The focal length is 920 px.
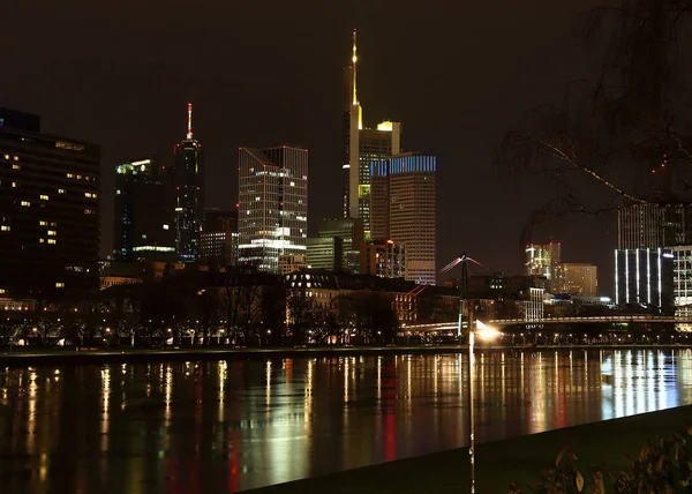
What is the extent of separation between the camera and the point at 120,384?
2115 inches

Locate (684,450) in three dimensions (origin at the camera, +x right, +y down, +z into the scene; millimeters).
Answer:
(3717, 2236, 10109)

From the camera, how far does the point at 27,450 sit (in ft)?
78.9

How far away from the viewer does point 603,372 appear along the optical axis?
74000mm

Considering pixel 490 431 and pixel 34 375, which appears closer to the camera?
pixel 490 431

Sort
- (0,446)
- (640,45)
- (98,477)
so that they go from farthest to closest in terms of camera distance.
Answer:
(0,446) → (98,477) → (640,45)

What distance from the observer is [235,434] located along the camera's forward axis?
27.7 metres

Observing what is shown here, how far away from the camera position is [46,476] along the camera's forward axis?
19859 mm

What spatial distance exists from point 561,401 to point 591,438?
18.8 metres

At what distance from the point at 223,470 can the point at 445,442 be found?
7.46 m

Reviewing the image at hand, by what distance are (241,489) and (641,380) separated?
4813 centimetres

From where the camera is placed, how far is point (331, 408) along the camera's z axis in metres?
37.5

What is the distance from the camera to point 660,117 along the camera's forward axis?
12.8m

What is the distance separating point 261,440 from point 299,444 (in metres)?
1.55

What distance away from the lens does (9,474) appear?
1998 centimetres

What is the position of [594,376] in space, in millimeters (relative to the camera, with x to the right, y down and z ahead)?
(17651, 9215, 65375)

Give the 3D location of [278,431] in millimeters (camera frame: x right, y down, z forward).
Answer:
(-2084, 5683, 28438)

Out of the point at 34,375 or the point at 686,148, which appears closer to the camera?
the point at 686,148

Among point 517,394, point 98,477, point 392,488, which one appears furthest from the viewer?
point 517,394

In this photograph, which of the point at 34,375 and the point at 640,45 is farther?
the point at 34,375

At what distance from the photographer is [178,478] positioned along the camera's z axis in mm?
19500

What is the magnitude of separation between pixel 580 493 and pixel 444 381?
163 feet

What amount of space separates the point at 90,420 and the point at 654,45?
84.0 feet
